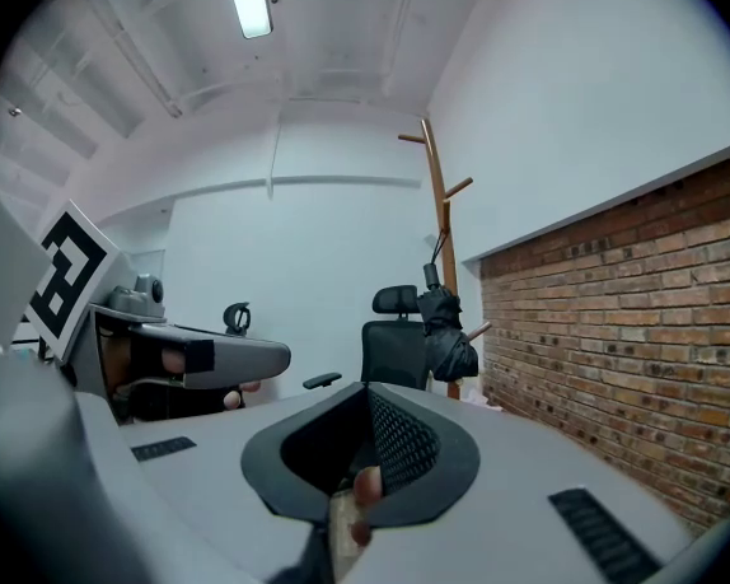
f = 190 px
Relative to the camera, is the surface at column 337, row 341 nearer than the surface at column 536, row 336? Answer yes or no.
Answer:
no
Estimate depth: the surface at column 506, row 386.
Answer:
around 92.9cm
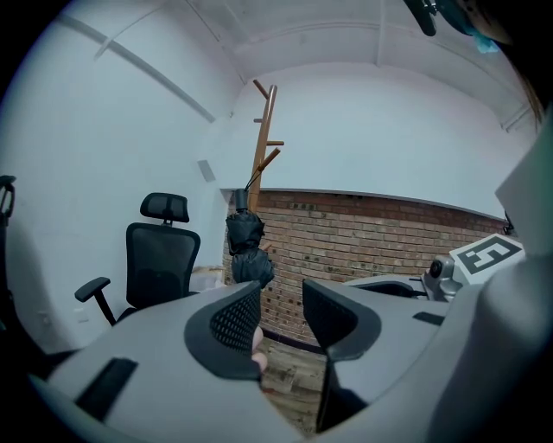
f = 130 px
Relative to the camera, is the surface at column 366, row 295 nearer than the surface at column 236, row 105? Answer yes or no.
Answer:
yes
Estimate depth: the surface at column 305, row 241.
Answer:
around 97.5cm
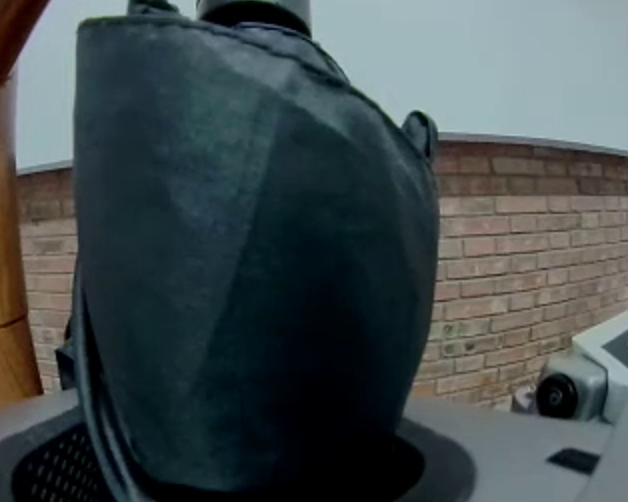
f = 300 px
Estimate depth: the surface at column 29, row 197.
Answer:
around 58.7cm
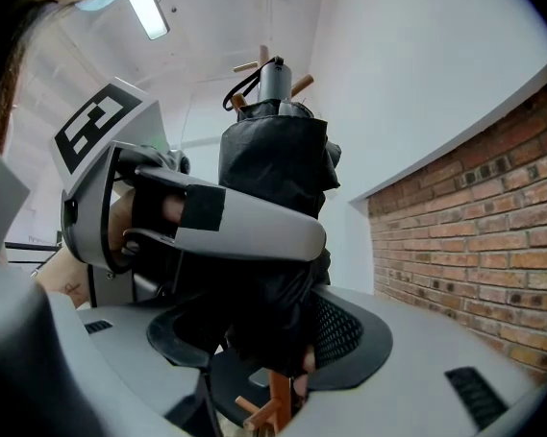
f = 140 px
Estimate depth: the surface at column 378, row 203.
Answer:
around 79.5cm
